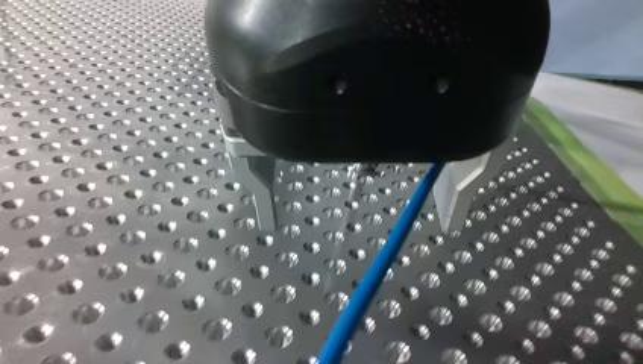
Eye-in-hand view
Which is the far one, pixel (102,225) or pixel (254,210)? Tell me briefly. Looks like pixel (254,210).
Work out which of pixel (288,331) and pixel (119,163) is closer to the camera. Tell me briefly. Pixel (288,331), it seems.
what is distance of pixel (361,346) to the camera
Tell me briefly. Around 154 millimetres.
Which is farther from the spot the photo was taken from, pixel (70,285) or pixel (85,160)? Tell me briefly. Pixel (85,160), I'd say.
